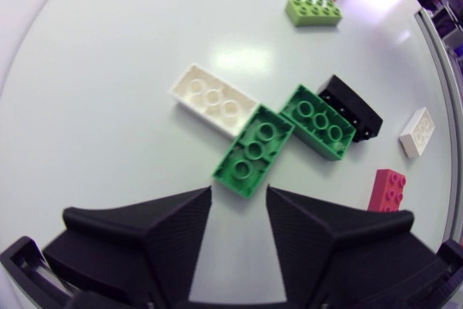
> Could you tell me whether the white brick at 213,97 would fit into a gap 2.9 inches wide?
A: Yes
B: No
A
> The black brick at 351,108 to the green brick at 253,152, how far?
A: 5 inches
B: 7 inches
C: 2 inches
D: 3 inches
D
